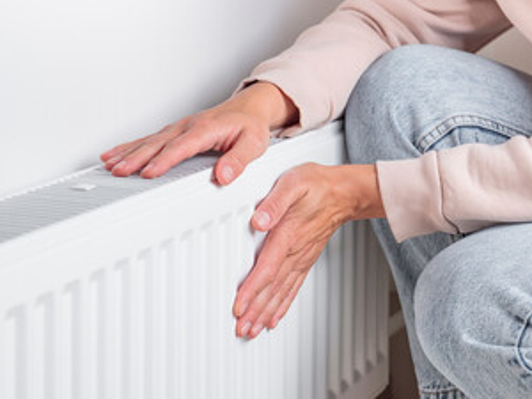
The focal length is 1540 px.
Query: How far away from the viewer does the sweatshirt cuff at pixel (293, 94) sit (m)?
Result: 1.35
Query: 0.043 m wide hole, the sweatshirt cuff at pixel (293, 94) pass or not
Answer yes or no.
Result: no
